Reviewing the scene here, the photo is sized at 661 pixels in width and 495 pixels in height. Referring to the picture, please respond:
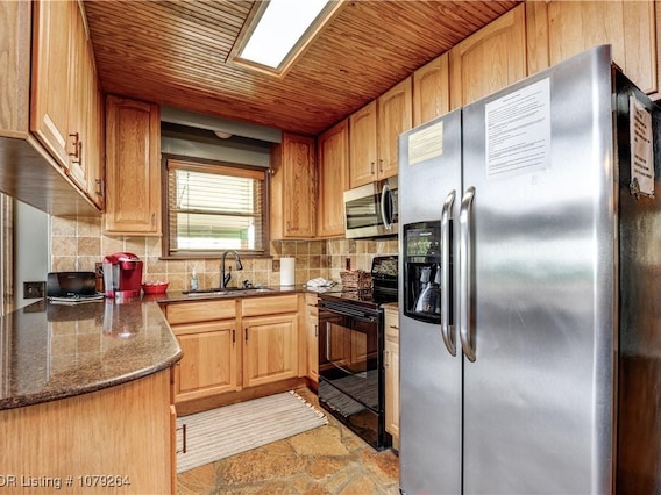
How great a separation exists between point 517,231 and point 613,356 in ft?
1.38

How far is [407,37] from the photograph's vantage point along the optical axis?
1.88 meters

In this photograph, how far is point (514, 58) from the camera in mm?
1651

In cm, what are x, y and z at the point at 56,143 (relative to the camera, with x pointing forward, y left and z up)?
(112, 94, 36)

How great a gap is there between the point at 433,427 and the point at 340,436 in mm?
984

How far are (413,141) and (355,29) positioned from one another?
0.77 metres

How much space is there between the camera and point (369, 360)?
2.10 m

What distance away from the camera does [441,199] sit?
1.39 m

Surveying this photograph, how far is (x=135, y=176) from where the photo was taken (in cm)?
253

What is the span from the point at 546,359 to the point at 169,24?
2216 mm

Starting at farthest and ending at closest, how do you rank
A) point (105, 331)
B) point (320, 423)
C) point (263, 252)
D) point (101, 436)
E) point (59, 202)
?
point (263, 252) > point (320, 423) > point (59, 202) > point (105, 331) > point (101, 436)

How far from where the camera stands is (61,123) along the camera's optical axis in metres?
1.18

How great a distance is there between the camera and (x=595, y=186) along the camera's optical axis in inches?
36.6

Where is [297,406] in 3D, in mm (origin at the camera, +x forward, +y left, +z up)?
(2615, 263, -1244)

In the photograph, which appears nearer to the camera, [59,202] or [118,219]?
[59,202]

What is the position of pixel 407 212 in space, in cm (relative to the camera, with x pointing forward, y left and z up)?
(156, -36, 16)

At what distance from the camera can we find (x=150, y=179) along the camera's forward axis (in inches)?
102

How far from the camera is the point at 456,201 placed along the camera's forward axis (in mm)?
1310

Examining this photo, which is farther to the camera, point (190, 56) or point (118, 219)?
point (118, 219)

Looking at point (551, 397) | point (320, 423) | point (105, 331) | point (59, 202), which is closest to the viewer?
point (551, 397)

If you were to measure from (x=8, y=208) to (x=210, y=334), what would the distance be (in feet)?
5.39

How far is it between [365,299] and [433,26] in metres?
1.62

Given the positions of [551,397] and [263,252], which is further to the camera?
[263,252]
